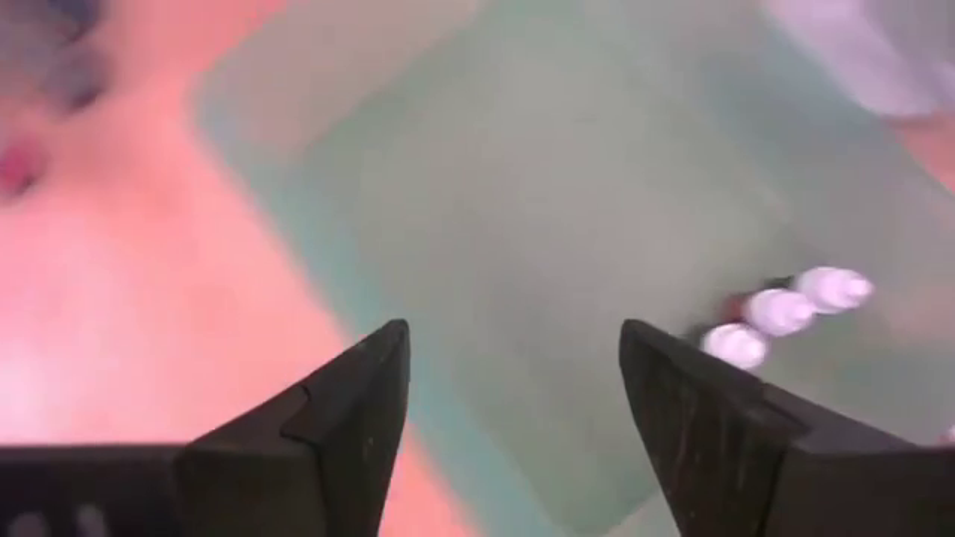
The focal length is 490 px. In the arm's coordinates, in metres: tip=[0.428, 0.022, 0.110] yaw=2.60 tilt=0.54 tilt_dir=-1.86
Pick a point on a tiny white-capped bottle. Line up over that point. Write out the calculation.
Tiny white-capped bottle: at (734, 342)
Where the gripper would land: (539, 352)
Gap right in the picture: about 0.072 m
Gap up in the picture: about 0.003 m
Picture right, in the arm's axes = (cos(yaw), sin(yaw)) = (cos(2.60), sin(2.60)) = (-0.857, 0.516)
Picture up, in the arm's axes = (-sin(yaw), cos(yaw)) = (-0.516, -0.857)
Move = gap right * picture right + gap up * picture up = 0.072 * (-0.857, 0.516) + 0.003 * (-0.516, -0.857) = (-0.063, 0.035) m
Goal = tip + move = (0.428, 0.022) + (-0.063, 0.035) = (0.365, 0.057) m
Distance to move = sqrt((-0.063)^2 + 0.035^2) = 0.072 m
Lined up already (within 0.02 m)? 0.072 >= 0.02, so no
